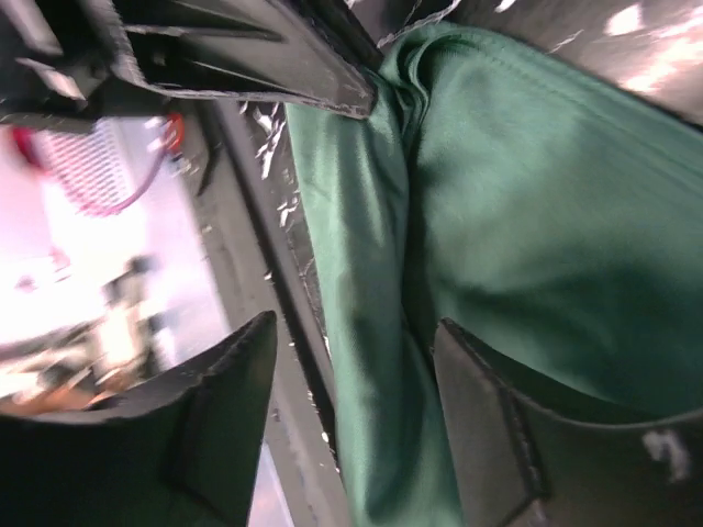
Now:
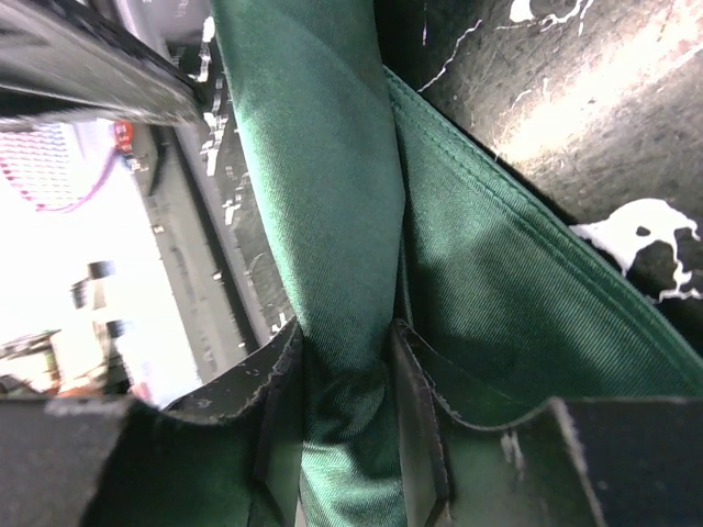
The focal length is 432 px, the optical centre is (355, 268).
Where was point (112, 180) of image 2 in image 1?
[158, 179]
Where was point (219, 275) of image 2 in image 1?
[269, 275]
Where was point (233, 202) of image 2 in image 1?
[288, 205]
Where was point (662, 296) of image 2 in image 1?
out of view
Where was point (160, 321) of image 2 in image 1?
[204, 317]
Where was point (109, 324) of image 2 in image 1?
[150, 318]
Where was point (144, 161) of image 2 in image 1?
[195, 162]
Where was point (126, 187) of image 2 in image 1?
[173, 186]
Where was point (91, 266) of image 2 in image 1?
[132, 262]
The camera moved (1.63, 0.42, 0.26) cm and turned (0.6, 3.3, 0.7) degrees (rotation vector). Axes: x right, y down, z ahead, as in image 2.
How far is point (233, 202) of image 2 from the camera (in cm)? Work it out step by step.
Match in image 1: (288, 205)
Lens distortion: small
Corrected for the turn = (288, 205) rotated by (-0.6, -3.3, -0.7) degrees = (262, 210)
Parallax in x = 262 - 233 = 29 px
Pixels from centre = 262 - 355 = -93 px
Depth = (focal length · move right - pixels from centre · move ahead) / parallax = (432 · 1.63 - (-93) · 0.26) / 29 = (704.16 - (-24.18)) / 29 = 728.34 / 29 = 25.1 cm
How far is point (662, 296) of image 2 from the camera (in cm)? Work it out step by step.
Match in image 1: out of view, so can't triangulate
Depth ≈ 8.8 cm
